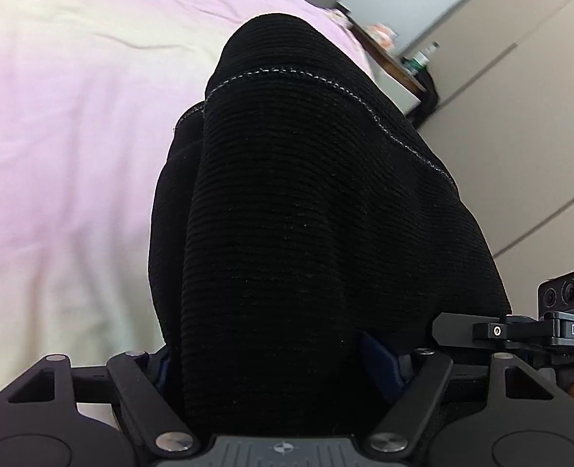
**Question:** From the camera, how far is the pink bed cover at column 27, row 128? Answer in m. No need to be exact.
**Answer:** Around 0.24m.

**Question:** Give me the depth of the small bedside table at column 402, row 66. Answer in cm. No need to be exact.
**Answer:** I'd say 154cm.

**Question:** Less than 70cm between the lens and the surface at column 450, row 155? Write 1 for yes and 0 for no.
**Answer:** 0

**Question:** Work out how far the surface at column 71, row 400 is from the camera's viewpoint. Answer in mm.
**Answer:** The surface at column 71, row 400 sits about 67mm away.

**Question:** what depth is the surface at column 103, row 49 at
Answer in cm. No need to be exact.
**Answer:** 37cm, roughly.

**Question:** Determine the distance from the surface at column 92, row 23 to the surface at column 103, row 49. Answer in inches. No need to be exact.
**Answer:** About 3in.

